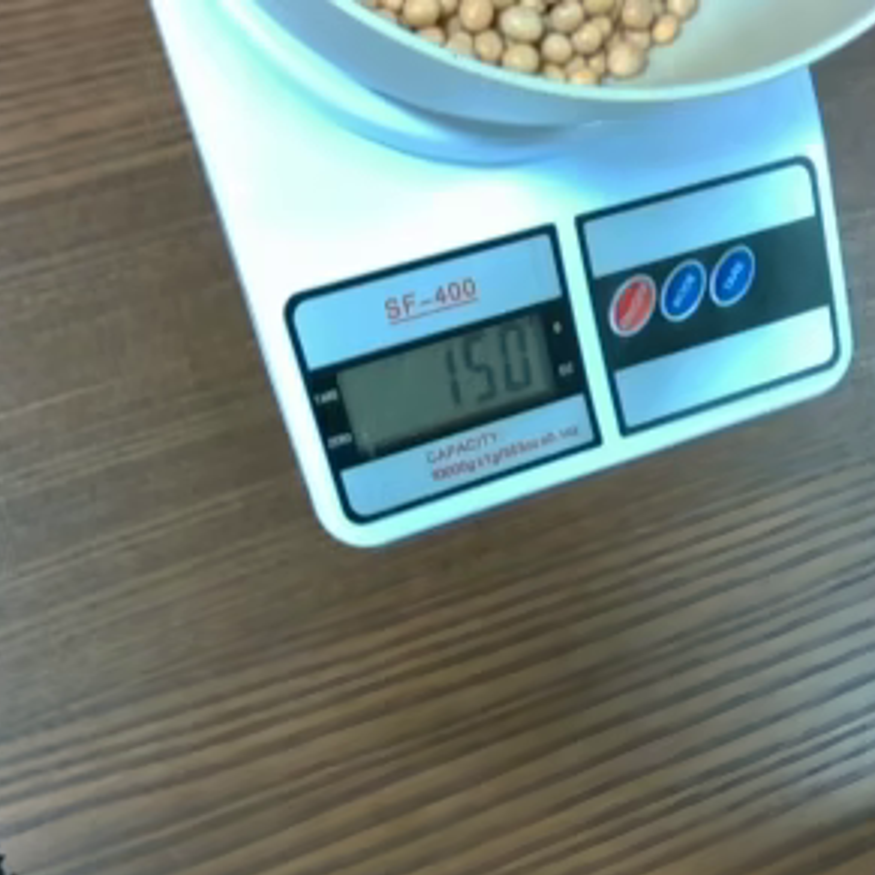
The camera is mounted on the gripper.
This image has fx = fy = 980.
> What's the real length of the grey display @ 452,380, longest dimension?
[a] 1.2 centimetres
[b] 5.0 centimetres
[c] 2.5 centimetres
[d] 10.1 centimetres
[b]
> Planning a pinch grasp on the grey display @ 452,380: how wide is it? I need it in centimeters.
2.0 centimetres.
